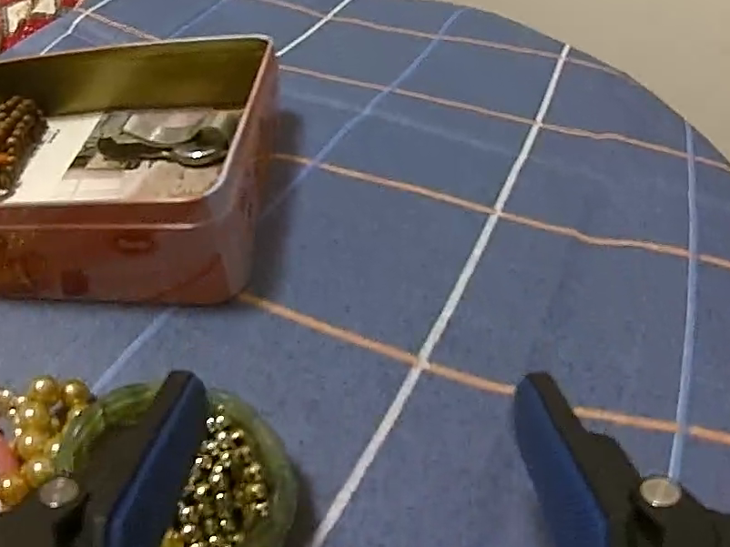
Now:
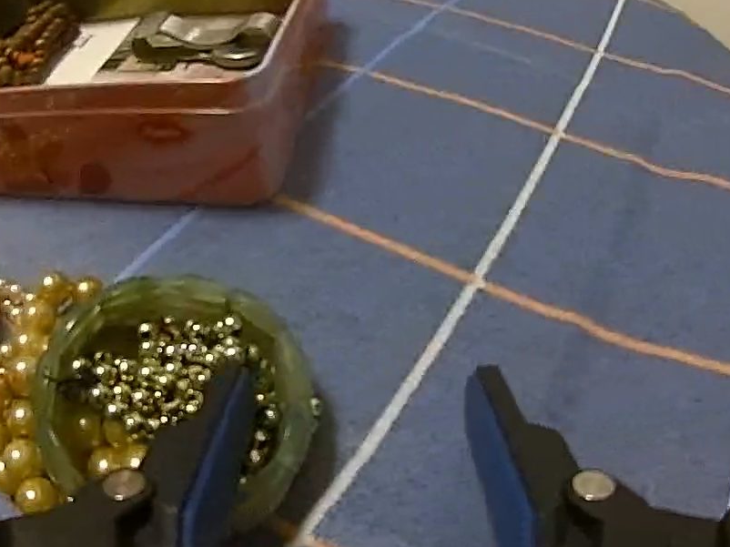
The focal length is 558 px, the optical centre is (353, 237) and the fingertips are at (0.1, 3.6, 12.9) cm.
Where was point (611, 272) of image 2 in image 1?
[547, 343]
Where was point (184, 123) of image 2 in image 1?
[153, 236]
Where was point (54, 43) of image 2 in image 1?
[24, 140]
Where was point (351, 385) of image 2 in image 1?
[317, 462]
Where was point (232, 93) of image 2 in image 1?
[194, 209]
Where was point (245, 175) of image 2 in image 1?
[211, 279]
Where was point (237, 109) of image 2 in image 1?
[199, 223]
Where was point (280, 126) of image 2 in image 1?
[240, 230]
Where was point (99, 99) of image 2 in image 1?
[74, 215]
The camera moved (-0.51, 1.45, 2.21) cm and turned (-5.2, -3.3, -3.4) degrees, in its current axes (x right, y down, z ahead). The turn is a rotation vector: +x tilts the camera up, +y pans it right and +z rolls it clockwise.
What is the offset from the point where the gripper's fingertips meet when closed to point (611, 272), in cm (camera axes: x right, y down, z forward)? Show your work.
Match in image 1: (547, 343)
Lens distortion: too large to triangulate
Depth by eye ≈ 16.7 cm
Right of the camera ≈ 8.4 cm
Down from the camera ≈ 1.1 cm
Offset = (right, down, depth) - fingertips = (8.4, 1.1, 16.7) - (0.1, 3.6, 12.9) = (8.3, -2.5, 3.8) cm
Would closing now pinch that exact spot? no
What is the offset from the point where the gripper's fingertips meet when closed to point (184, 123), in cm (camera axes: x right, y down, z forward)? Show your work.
Match in image 1: (153, 236)
Lens distortion: too large to triangulate
Depth by eye ≈ 16.6 cm
Right of the camera ≈ -5.3 cm
Down from the camera ≈ -3.6 cm
Offset = (right, down, depth) - fingertips = (-5.3, -3.6, 16.6) - (0.1, 3.6, 12.9) = (-5.4, -7.2, 3.7) cm
Would closing now pinch that exact spot? no
